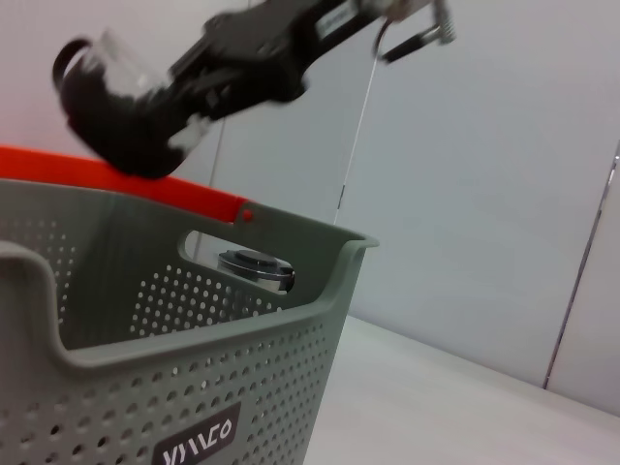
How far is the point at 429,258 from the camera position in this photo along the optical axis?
94.8 cm

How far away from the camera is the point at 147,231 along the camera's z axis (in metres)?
0.504

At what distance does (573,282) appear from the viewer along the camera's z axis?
0.846 meters

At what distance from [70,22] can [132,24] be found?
65 mm

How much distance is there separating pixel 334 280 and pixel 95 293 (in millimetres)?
255

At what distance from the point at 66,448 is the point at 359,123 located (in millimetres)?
868

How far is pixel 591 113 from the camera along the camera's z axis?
0.838 metres

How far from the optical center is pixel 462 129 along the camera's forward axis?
3.036 feet

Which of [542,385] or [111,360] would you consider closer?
[111,360]

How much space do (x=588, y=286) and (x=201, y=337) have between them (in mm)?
749

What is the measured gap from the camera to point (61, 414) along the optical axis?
0.629 ft

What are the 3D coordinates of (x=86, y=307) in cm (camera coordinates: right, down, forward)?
(-18.3, 6.0, 50.2)

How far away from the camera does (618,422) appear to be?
30.78 inches

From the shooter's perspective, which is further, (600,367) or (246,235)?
(600,367)

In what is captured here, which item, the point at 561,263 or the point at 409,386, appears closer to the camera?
the point at 409,386

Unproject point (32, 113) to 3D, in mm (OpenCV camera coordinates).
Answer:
(-211, -95, 463)

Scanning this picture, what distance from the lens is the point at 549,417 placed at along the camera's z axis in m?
0.742
